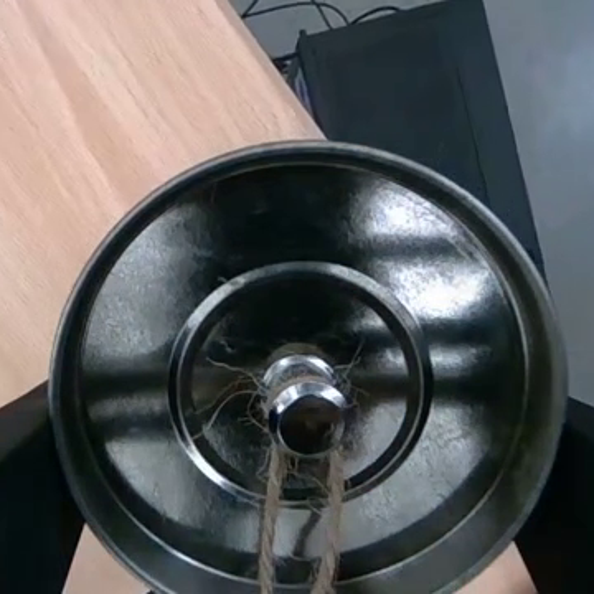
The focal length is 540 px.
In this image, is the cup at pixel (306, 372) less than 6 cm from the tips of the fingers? Yes.
